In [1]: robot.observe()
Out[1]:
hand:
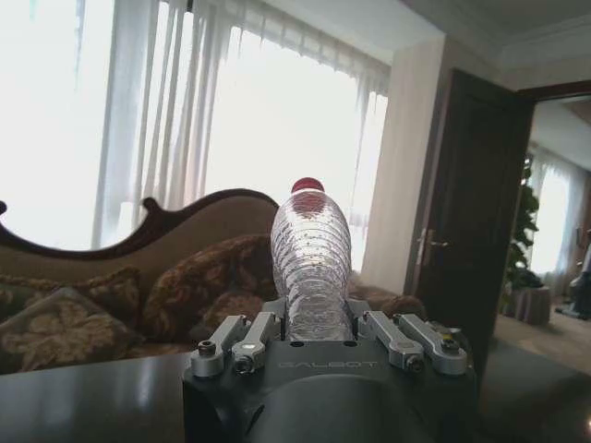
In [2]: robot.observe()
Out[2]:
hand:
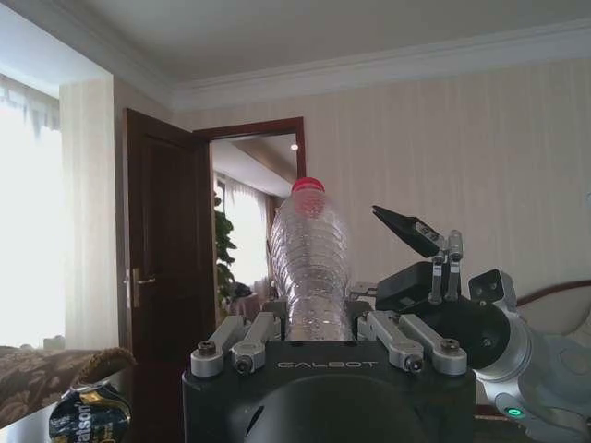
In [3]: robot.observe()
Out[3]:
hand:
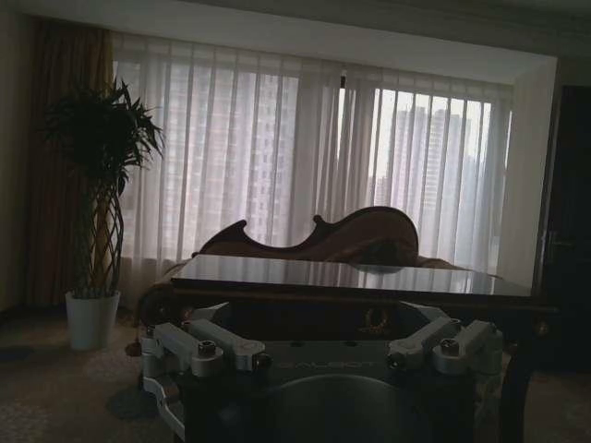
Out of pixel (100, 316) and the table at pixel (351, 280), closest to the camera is the table at pixel (351, 280).
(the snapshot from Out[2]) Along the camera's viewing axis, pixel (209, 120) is 9.6 feet out.
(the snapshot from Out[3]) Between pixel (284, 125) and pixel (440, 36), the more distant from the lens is pixel (284, 125).
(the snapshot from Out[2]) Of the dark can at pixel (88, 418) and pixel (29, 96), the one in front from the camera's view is the dark can at pixel (88, 418).
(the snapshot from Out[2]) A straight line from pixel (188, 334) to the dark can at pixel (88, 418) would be 7.4 feet long.
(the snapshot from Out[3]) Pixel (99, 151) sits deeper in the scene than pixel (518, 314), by 3.9 feet.
